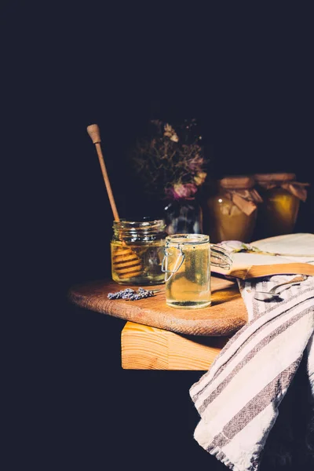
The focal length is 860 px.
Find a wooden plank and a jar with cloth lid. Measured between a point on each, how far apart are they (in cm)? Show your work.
Wooden plank: at (165, 314), depth ≈ 108.7 cm
Jar with cloth lid: at (231, 209), depth ≈ 145.3 cm
Difference across the image ≈ 18.5 cm
Depth difference = 145.3 − 108.7 = 36.6 cm
Distance = √(difference across the image² + depth difference²) = √(18.5² + 36.6²) = 41.0 cm
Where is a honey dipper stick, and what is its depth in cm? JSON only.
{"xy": [123, 253], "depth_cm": 124.8}
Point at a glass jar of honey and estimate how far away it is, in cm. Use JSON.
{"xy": [137, 252], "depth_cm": 124.7}
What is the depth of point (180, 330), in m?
1.07
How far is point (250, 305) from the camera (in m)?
1.08
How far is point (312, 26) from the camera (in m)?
1.69
